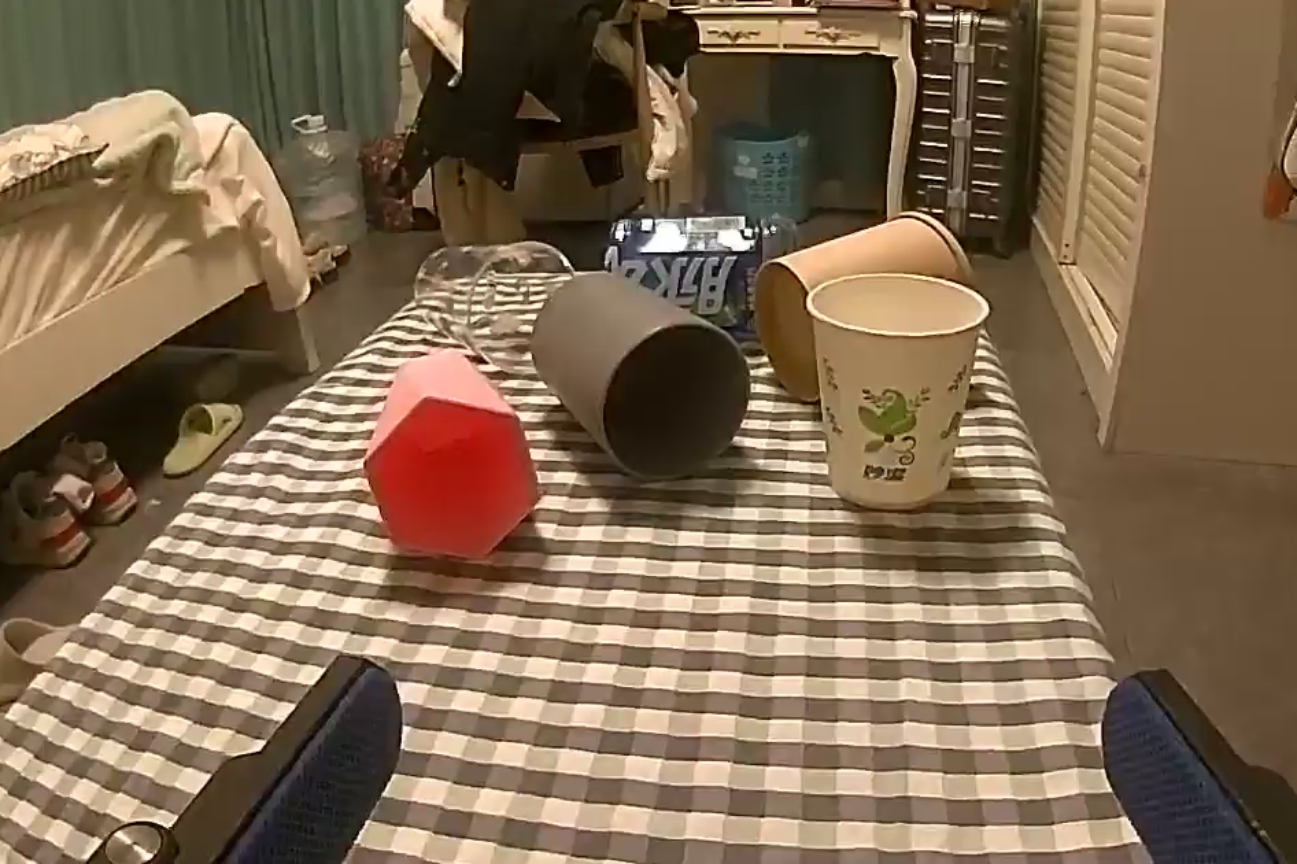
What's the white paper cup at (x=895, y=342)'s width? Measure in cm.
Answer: 5.7 centimetres
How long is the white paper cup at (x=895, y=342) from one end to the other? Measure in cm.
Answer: 10.0 centimetres
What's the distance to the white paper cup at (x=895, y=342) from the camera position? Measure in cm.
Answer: 29.8 centimetres
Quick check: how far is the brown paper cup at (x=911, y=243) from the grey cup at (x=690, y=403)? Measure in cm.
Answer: 14.0 centimetres
